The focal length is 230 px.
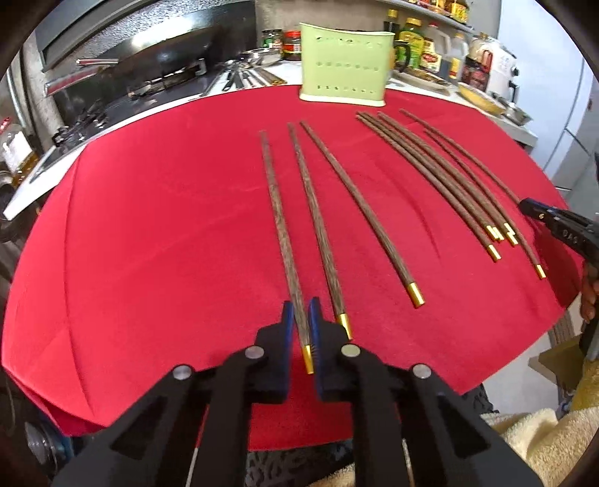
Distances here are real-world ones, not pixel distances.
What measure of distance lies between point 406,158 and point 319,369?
23.1cm

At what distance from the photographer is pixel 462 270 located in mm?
143

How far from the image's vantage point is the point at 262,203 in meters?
0.180

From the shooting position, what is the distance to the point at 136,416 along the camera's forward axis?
41mm

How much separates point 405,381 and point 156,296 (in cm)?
15.4

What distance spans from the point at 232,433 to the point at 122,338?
0.428 feet

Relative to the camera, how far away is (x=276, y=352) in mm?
80

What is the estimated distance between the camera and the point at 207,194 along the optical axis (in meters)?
0.188

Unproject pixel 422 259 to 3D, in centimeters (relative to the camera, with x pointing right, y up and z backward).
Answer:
(8.9, -0.5, -14.9)

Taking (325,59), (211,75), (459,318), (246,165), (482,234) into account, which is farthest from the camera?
(211,75)

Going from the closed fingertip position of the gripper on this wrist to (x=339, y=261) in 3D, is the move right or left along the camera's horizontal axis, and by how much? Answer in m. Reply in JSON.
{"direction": "right", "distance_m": 0.027}

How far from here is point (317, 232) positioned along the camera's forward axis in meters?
0.159

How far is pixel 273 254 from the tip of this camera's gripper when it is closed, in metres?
0.044

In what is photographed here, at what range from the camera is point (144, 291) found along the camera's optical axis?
0.450 ft

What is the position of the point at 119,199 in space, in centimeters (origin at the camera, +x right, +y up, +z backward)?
(-19.9, 5.8, -19.4)

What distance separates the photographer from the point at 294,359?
0.380 ft

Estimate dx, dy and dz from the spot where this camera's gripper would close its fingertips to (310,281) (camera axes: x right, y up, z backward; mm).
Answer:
(8, 17, -11)

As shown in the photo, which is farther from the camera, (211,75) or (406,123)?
(211,75)

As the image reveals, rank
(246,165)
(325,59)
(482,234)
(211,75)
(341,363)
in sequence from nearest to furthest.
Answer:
1. (341,363)
2. (482,234)
3. (246,165)
4. (325,59)
5. (211,75)

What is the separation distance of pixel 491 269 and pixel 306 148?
0.694 feet

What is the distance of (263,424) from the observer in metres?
0.096

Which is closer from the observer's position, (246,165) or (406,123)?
(246,165)

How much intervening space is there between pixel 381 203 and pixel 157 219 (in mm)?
192

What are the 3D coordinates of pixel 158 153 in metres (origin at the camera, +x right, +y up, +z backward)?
(-0.181, 0.128, -0.239)

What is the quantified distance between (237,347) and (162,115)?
16.88 inches

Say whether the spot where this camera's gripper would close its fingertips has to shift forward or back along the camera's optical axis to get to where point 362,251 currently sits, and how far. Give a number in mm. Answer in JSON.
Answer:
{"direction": "forward", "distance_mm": 23}

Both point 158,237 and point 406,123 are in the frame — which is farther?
point 406,123
